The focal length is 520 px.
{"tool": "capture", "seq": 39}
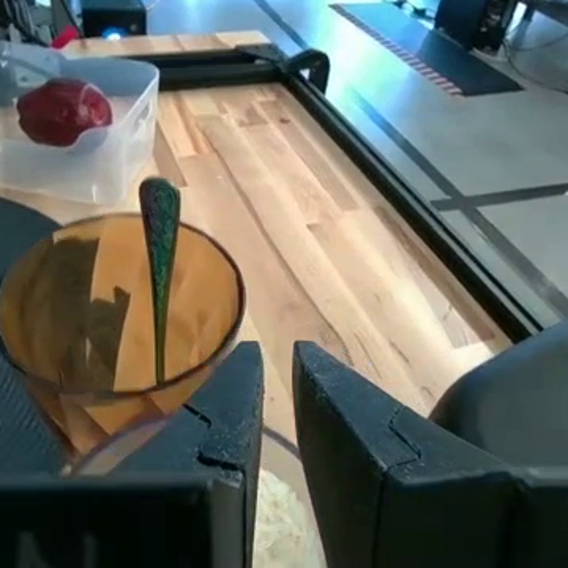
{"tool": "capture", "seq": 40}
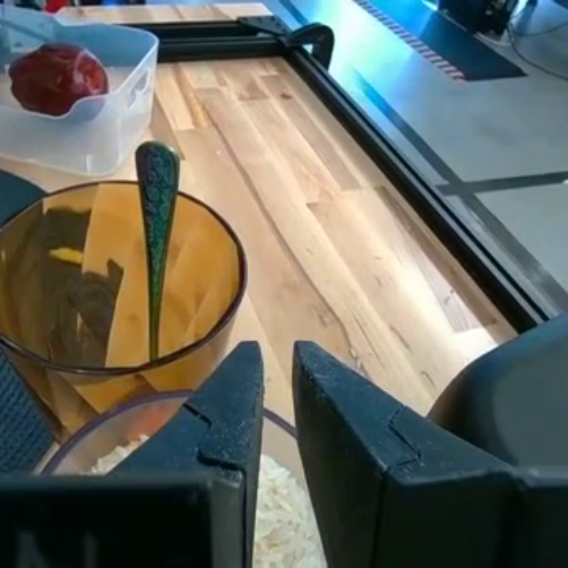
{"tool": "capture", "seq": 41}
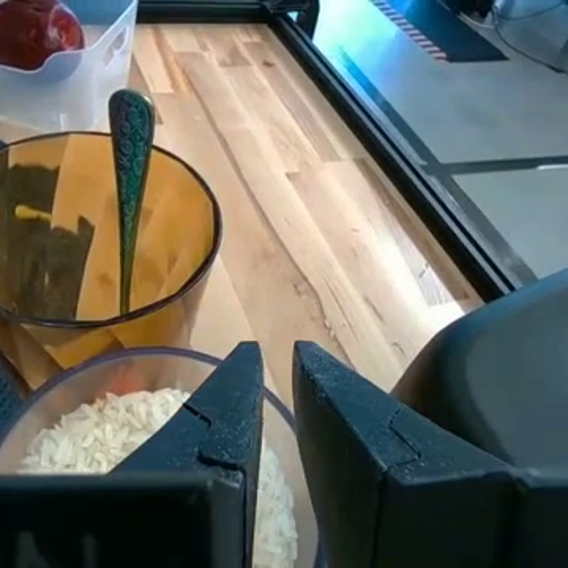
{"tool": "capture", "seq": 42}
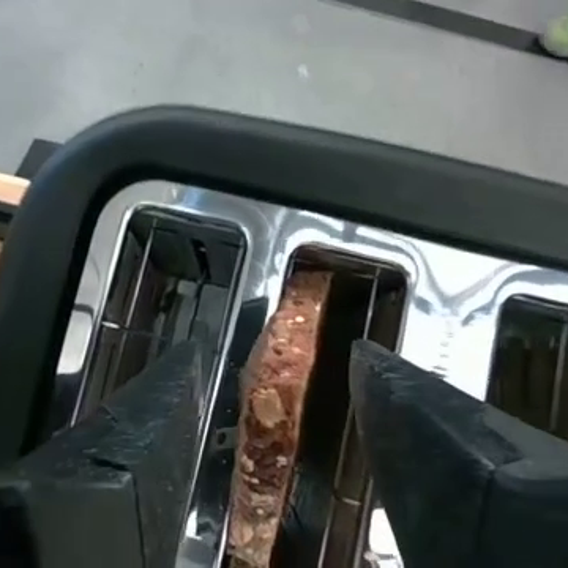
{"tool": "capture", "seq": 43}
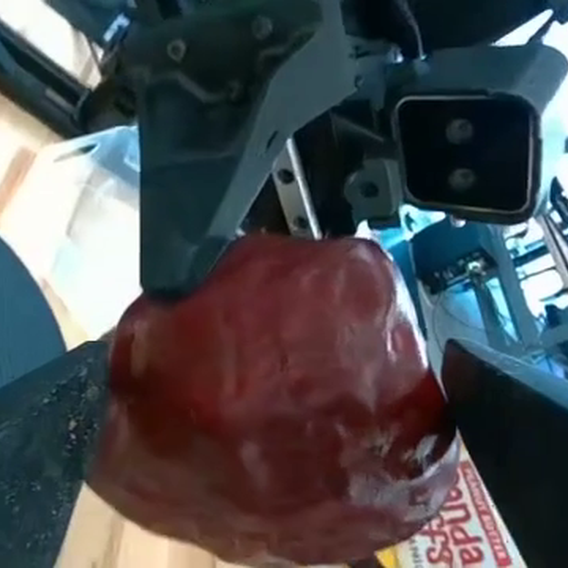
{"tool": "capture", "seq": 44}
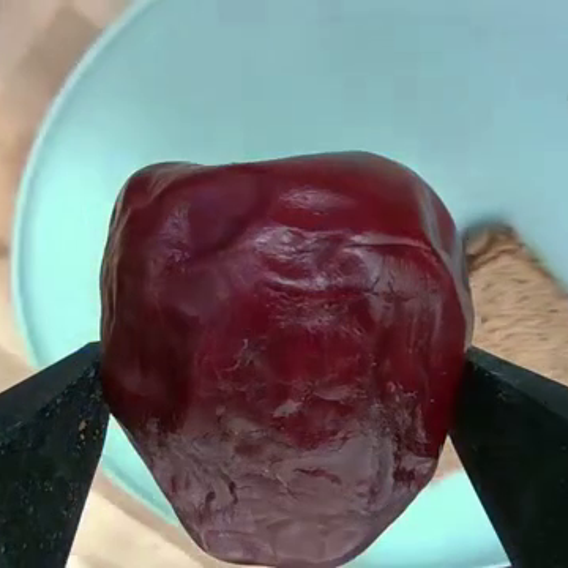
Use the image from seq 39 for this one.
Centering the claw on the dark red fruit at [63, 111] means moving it 17.2 cm left and 3.6 cm up.
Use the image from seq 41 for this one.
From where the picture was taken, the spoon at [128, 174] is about 19.9 cm away.
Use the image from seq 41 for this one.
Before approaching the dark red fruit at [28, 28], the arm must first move 18.8 cm left and 10.3 cm up.
